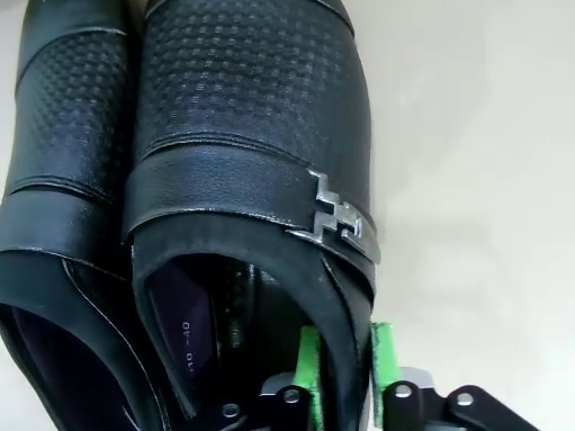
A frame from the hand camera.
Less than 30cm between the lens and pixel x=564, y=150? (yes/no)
yes

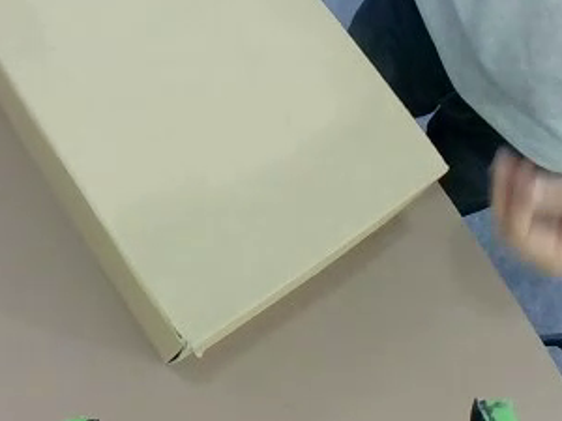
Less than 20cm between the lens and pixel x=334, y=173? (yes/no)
no

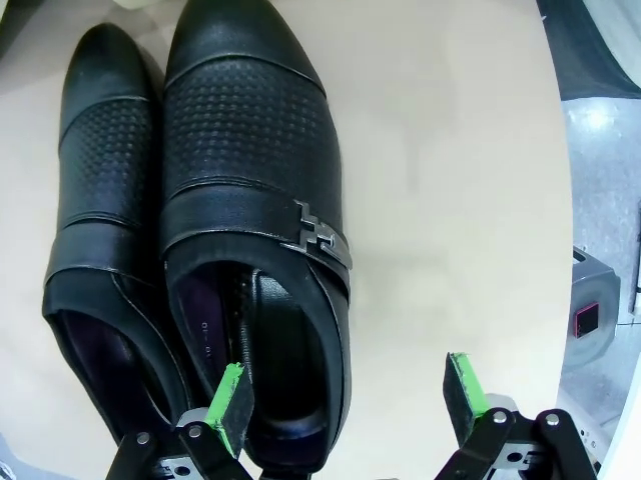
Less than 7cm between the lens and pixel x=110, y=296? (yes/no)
no

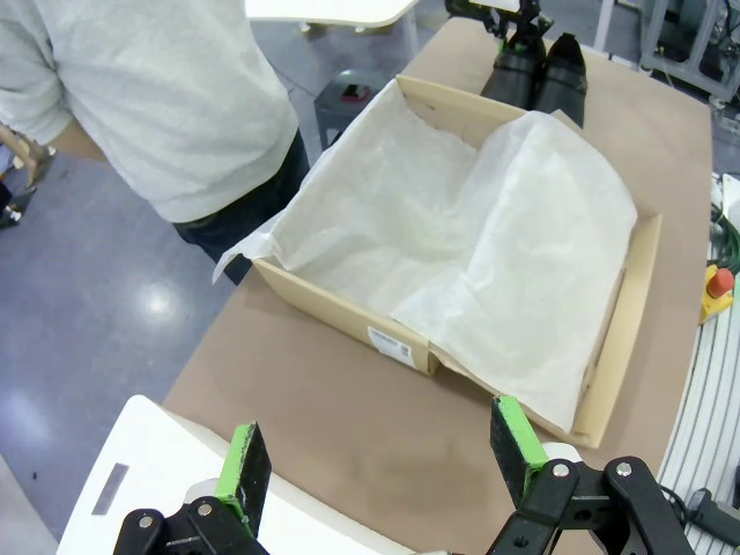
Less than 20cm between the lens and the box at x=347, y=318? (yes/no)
no

